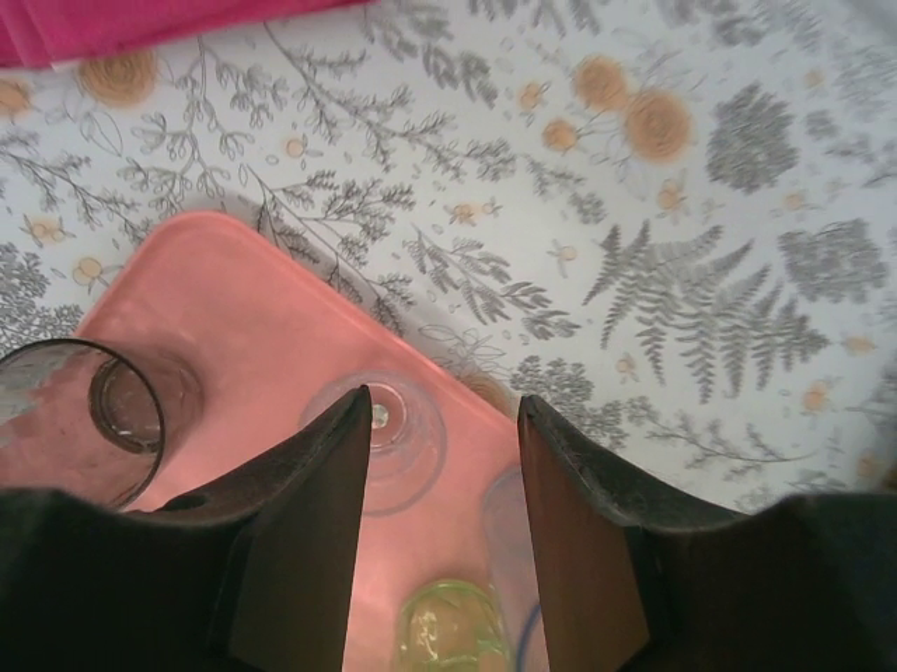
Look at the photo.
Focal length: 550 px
With 250 millimeters more along my pointing direction, would I still be short of the salmon-pink rectangular plastic tray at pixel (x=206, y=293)? Format: JSON
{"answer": false}
Relative to the gripper, how far over to the left or right is the salmon-pink rectangular plastic tray? I need it in mm. Format: JSON Positive means right.
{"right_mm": -128}
